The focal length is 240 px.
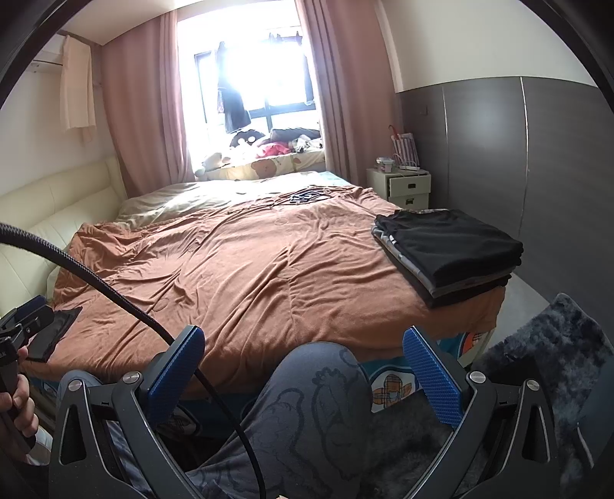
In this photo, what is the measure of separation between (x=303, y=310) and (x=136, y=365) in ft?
1.17

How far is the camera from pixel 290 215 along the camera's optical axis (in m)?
0.90

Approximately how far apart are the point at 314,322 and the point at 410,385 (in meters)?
0.30

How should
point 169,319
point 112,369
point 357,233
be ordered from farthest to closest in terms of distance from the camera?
1. point 357,233
2. point 169,319
3. point 112,369

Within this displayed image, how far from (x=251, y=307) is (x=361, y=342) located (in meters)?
0.22

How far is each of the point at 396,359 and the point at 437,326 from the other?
10.7cm

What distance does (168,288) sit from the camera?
0.57 metres

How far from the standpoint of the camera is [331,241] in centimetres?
66.9

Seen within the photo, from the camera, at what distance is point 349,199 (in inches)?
40.22

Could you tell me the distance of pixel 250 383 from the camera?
15.57 inches

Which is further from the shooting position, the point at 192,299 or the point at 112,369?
the point at 192,299

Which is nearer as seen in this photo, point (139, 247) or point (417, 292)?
point (417, 292)

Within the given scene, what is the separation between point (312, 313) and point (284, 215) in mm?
540

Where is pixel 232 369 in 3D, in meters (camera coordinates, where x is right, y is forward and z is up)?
(-0.129, 0.379, -0.195)

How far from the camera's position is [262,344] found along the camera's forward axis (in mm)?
392

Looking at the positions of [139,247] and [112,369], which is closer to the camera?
[112,369]

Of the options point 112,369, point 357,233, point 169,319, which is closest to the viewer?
point 112,369

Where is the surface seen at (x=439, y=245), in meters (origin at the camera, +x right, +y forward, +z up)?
(0.278, 0.451, 0.029)

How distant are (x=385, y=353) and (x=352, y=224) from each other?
472mm

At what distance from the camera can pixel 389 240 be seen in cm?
54.2

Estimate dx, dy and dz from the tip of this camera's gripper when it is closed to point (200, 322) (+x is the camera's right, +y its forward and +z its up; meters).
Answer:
(-0.218, 0.320, -0.094)

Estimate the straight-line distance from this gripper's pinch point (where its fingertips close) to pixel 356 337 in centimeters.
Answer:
30.5

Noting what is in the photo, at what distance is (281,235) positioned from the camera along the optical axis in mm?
776

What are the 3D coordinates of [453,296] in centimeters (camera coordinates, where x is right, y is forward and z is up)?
(29.1, 40.9, -7.5)

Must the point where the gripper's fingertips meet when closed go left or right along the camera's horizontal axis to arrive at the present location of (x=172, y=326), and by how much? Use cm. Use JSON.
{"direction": "left", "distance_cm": 28.4}

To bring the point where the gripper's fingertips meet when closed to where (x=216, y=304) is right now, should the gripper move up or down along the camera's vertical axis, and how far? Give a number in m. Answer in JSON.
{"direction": "down", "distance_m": 0.062}

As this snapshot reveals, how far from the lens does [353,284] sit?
49.8cm
